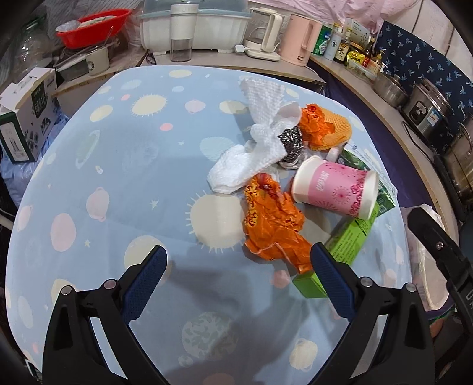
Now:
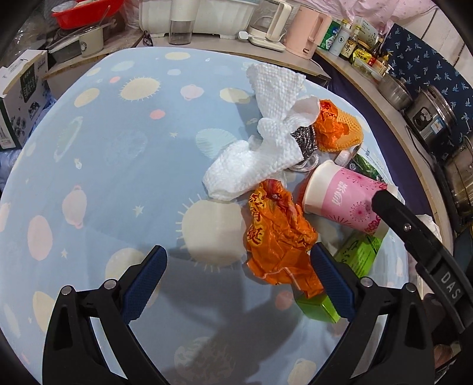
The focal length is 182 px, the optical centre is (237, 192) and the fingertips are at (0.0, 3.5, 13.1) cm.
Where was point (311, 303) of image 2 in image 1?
[303, 278]
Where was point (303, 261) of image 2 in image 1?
[291, 238]
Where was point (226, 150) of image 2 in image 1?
[225, 153]
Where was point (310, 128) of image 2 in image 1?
[296, 130]
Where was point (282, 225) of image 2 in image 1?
[272, 208]
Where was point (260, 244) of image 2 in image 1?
[254, 226]
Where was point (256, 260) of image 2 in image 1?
[252, 240]
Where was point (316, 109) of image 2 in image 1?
[299, 113]
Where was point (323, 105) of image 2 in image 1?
[309, 109]
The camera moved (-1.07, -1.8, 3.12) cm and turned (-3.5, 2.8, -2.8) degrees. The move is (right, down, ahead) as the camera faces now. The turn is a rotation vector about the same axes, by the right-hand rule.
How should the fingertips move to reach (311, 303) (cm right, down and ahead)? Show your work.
Match in image 1: (303, 278)
Lens distortion: too large to triangulate
Depth ~ 11.7 cm
Right of the camera ~ 5.9 cm
Down from the camera ~ 8.9 cm
Offset = (right, down, depth) - fingertips = (5.9, 8.9, 11.7) - (0.0, 3.5, 13.1) = (5.9, 5.4, -1.4) cm
Between the fingers? no
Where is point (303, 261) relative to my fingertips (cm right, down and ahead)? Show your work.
Match in image 1: (291, 238)
Lens distortion: too large to triangulate
Depth ~ 11.6 cm
Right of the camera ~ 4.7 cm
Down from the camera ~ 4.9 cm
Offset = (right, down, depth) - fingertips = (4.7, 4.9, 11.6) - (0.0, 3.5, 13.1) = (4.7, 1.4, -1.5) cm
Between the fingers? maybe
